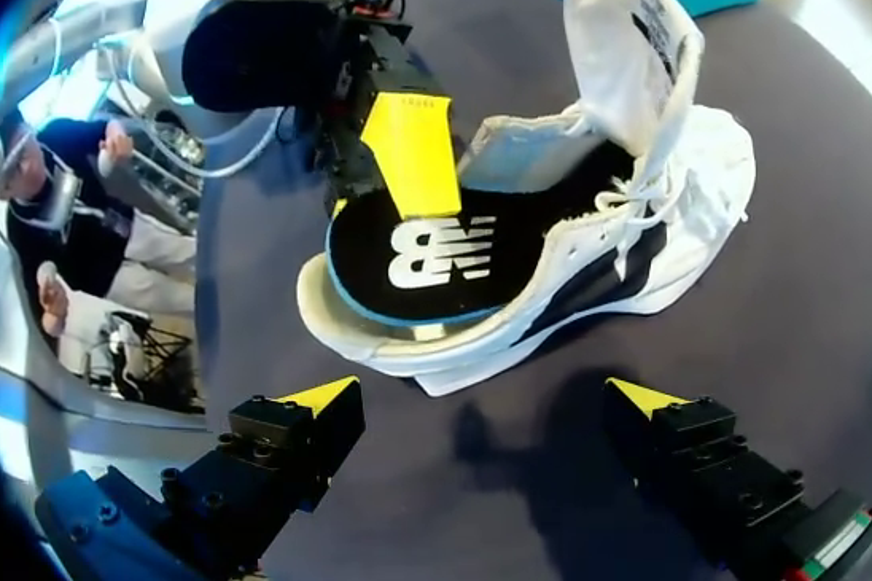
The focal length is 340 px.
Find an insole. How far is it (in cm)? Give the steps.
Location: (498, 228)
Edges: (475, 190), (499, 305)
Size in pixels = √((499 - 475)² + (305 - 190)²) = 117 px
Real size ≈ 4.8 cm
Distance from the camera = focal length · real size / size in pixels = 340 · 4.8 / 117 = 13.9 cm
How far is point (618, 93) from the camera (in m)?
0.121
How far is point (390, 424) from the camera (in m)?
0.217
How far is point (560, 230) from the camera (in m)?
0.110
